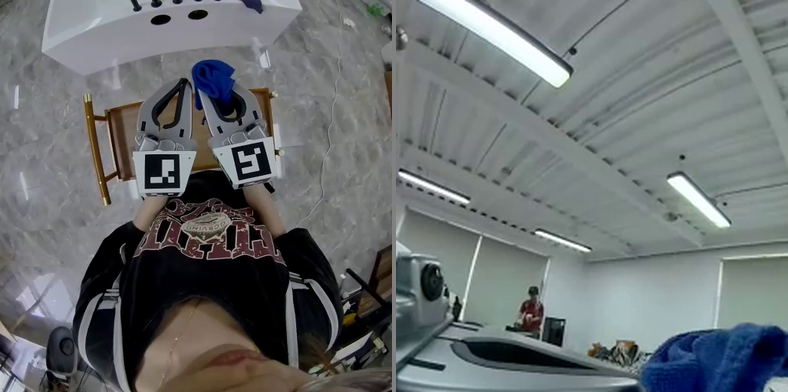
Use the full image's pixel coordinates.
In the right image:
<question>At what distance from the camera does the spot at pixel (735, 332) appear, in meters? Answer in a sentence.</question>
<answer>In camera coordinates, the spot at pixel (735, 332) has a depth of 0.06 meters.</answer>
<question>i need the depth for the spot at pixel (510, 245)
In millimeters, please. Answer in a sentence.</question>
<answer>The spot at pixel (510, 245) appears at a camera distance of 5795 millimeters.</answer>
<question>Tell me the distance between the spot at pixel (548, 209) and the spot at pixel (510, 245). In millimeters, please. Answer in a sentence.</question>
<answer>The distance from the spot at pixel (548, 209) to the spot at pixel (510, 245) is 1782 millimeters.</answer>
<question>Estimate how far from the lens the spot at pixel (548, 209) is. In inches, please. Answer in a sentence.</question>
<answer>From the viewpoint of this photo, the spot at pixel (548, 209) is 182 inches away.</answer>
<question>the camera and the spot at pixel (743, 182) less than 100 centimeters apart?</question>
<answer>No</answer>
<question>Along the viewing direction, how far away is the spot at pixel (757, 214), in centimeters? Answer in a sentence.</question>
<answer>Looking through the camera, the spot at pixel (757, 214) is about 294 centimeters away.</answer>
